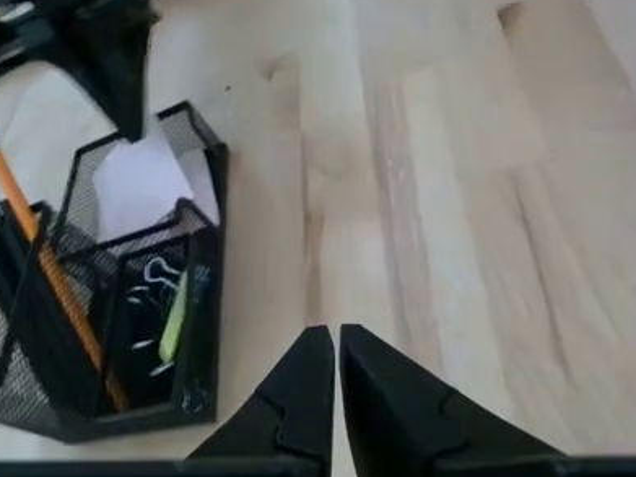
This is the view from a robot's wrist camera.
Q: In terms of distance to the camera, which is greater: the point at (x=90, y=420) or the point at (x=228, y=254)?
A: The point at (x=228, y=254) is deeper.
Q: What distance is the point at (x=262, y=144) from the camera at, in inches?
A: It's 15.3 inches away.
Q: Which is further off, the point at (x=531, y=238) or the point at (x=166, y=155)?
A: The point at (x=166, y=155) is more distant.
